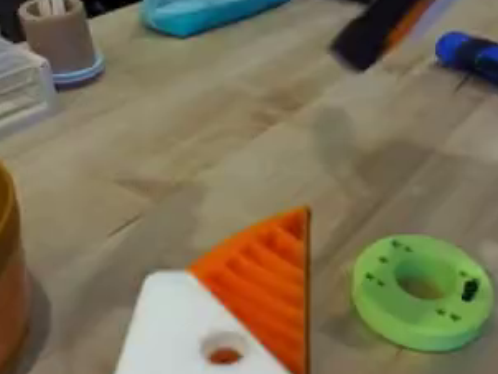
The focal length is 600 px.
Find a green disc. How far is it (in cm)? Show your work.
Location: (429, 322)
Edges: (353, 293), (492, 293)
Size in the image = 492 − 353 = 139 px
Actual size ≈ 8.7 cm
Depth = focal length × actual size / size in the image = 600 × 8.7 / 139 = 37.6 cm
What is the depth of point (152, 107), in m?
0.565
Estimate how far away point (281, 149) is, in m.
0.526
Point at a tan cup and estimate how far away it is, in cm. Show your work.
Location: (56, 33)
Edges: (29, 41), (88, 26)
Size in the image = √((88 − 29)² + (41 − 26)²) = 61 px
Actual size ≈ 5.5 cm
Depth = focal length × actual size / size in the image = 600 × 5.5 / 61 = 54.1 cm
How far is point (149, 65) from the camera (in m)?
0.636
